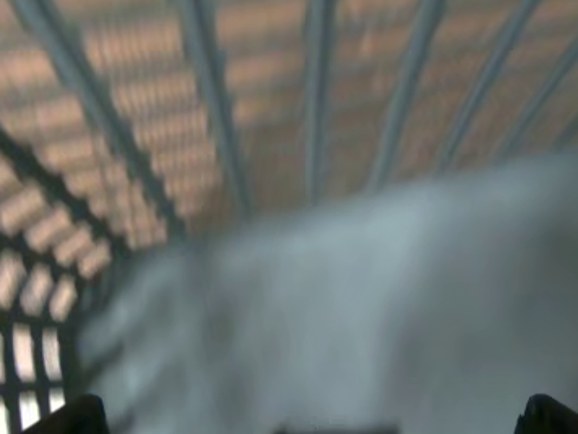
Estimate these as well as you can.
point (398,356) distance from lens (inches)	10.9
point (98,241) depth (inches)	10.4
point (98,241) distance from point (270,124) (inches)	4.5
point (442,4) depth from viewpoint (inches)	6.6
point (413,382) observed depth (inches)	10.8
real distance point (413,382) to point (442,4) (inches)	7.5
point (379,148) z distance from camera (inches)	9.9
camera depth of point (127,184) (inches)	8.9
